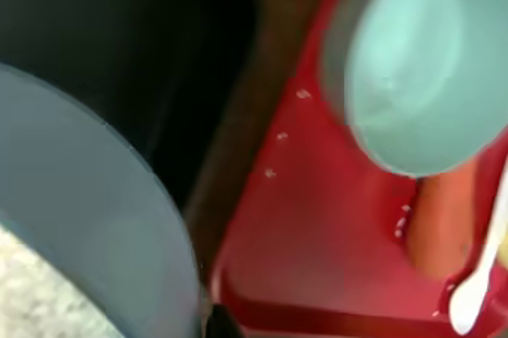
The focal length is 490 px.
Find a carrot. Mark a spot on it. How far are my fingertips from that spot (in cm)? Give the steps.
Where the fingertips would meet: pixel (196, 327), depth: about 9.5 cm
Carrot: pixel (441, 234), depth: about 31.0 cm
Ahead = object depth - fingertip depth = 31.0 - 9.5 = 21.5 cm
Right of the fingertips: about 15.6 cm
Down from the fingertips: about 1.7 cm
Total distance = sqrt(ahead^2 + right^2 + down^2) = sqrt(21.5^2 + 15.6^2 + 1.7^2) = 26.6 cm
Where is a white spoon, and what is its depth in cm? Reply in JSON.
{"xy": [467, 298], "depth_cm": 37.4}
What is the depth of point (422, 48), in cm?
27.4
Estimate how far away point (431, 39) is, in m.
0.273
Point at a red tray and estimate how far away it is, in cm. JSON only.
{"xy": [315, 276], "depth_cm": 31.9}
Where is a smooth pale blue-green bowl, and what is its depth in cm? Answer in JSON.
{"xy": [434, 45], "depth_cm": 27.4}
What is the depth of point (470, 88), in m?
0.269
